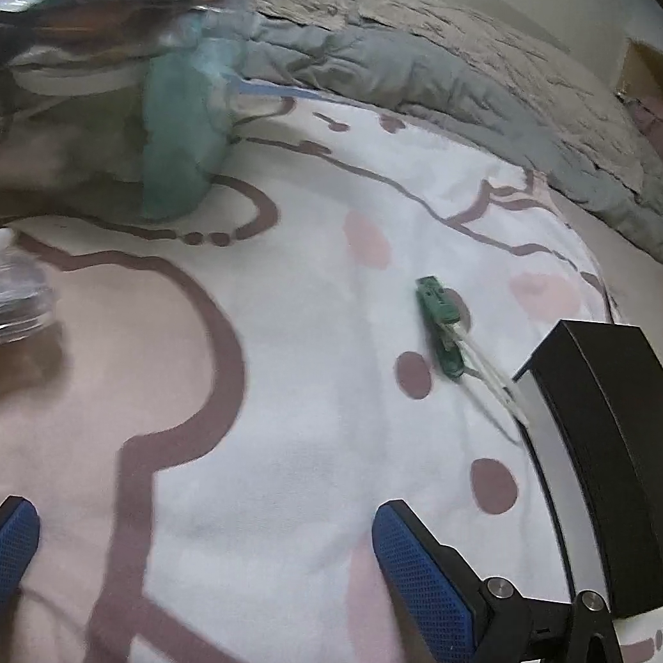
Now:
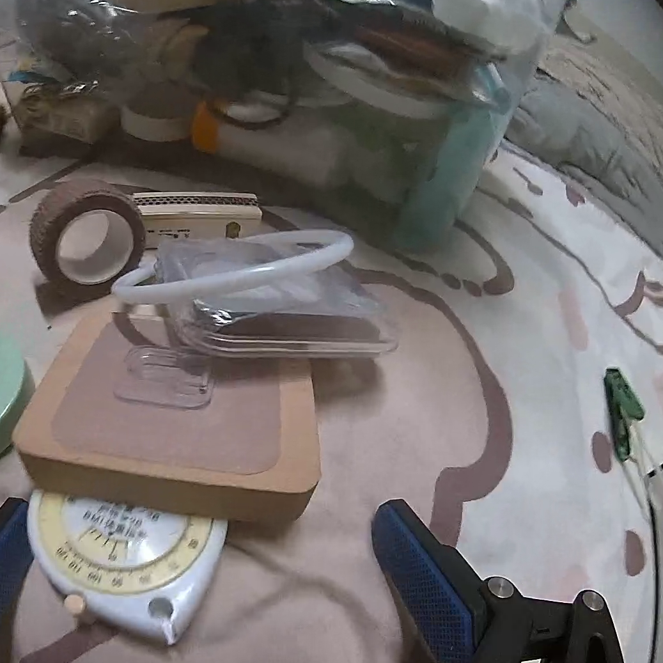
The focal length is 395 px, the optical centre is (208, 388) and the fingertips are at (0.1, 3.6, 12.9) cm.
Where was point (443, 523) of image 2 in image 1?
[131, 497]
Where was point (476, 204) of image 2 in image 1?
[250, 155]
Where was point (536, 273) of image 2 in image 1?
[317, 204]
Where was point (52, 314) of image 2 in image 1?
out of view
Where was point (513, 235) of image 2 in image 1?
[296, 174]
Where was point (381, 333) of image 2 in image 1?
[27, 315]
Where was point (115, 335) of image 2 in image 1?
out of view
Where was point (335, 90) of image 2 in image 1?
[37, 95]
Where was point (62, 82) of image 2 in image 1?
out of view
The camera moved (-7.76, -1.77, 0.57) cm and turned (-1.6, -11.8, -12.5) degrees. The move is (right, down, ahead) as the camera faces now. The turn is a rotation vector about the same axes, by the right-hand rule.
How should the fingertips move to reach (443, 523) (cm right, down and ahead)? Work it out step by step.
Same point in image 1: (131, 497)
Lens distortion: too large to triangulate
Estimated depth ≈ 10.2 cm
Right of the camera ≈ 7.3 cm
Down from the camera ≈ 4.2 cm
Offset = (right, down, depth) - fingertips = (7.3, 4.2, 10.2) - (0.1, 3.6, 12.9) = (7.2, 0.6, -2.7) cm
Would closing now pinch that exact spot? no
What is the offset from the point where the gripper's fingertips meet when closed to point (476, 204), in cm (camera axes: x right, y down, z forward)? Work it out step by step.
Same point in image 1: (250, 155)
Lens distortion: too large to triangulate
Estimated depth ≈ 20.9 cm
Right of the camera ≈ 18.9 cm
Down from the camera ≈ -13.1 cm
Offset = (right, down, depth) - fingertips = (18.9, -13.1, 20.9) - (0.1, 3.6, 12.9) = (18.8, -16.7, 8.0) cm
Would closing now pinch that exact spot? no
